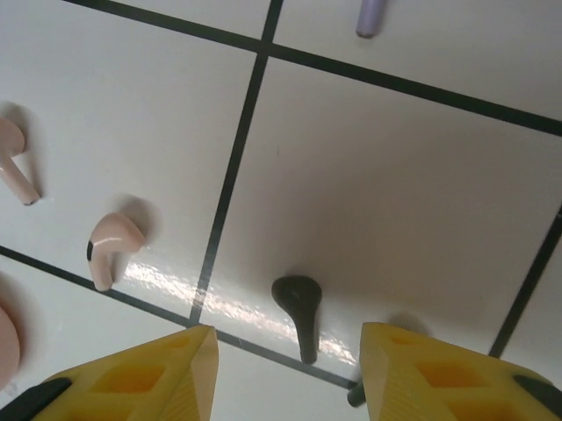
Sighting down the gripper, is the lilac earbud at [371, 16] within 2 in of that line? Return a boolean.
False
Range to the lilac earbud at [371, 16] in inches? Use a full sentence.
The distance from the camera to the lilac earbud at [371, 16] is 3.8 in.
